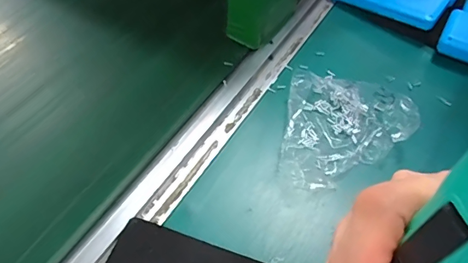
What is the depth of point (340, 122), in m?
0.408
